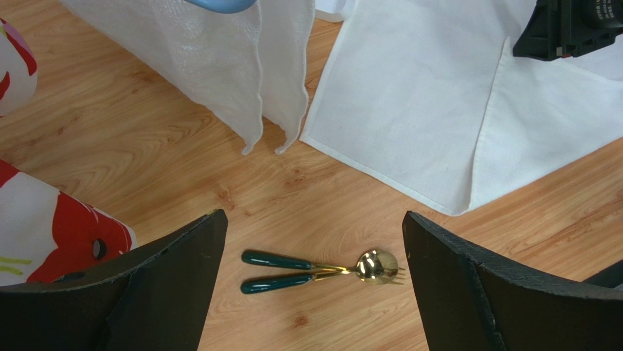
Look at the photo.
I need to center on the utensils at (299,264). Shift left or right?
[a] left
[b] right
[a] left
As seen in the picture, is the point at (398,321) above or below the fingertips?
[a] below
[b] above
[a] below
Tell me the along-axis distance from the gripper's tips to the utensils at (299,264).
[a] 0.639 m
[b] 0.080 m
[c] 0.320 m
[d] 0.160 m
[b] 0.080 m
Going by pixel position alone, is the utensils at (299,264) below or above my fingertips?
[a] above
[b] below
[b] below
